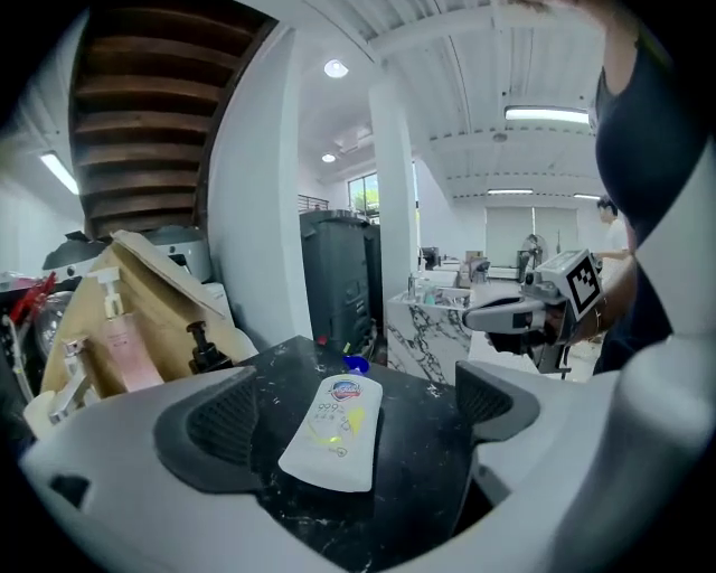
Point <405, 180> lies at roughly 43 in from the camera.
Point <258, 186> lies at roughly 27 in from the camera.
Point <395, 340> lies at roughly 37 in from the camera.
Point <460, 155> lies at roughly 94 in from the camera.
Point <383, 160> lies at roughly 45 in from the camera.
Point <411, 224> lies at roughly 46 in from the camera.
